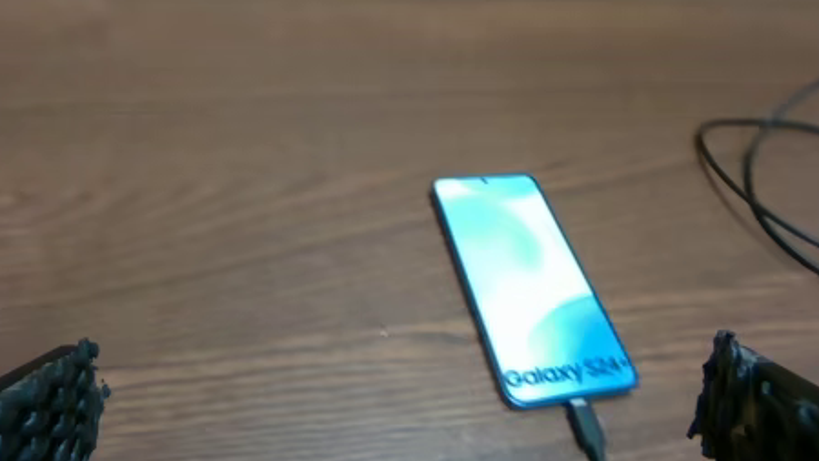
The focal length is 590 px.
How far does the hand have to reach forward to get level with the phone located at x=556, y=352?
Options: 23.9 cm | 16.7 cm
16.7 cm
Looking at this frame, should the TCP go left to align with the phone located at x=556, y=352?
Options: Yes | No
No
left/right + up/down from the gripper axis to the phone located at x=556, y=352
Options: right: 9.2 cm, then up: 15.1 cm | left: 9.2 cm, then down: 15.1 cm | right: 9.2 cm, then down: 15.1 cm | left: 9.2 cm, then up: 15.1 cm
right: 9.2 cm, then down: 15.1 cm
